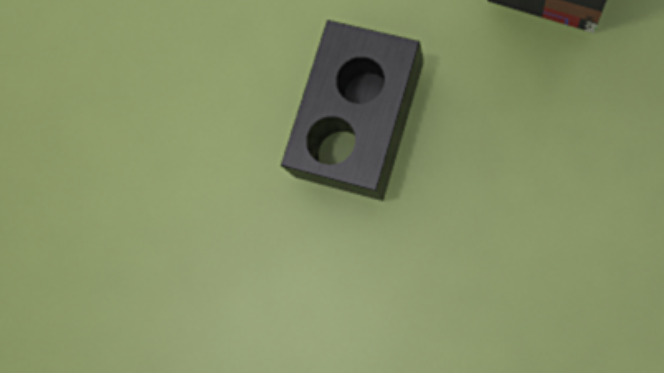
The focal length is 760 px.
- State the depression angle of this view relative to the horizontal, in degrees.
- 75°.
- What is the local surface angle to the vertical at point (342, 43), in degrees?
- 90°.
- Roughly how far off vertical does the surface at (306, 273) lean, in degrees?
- 90°.
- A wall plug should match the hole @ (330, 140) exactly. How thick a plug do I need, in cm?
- 2.5 centimetres.
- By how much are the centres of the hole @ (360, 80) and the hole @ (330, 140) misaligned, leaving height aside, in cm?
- 3.4 centimetres.
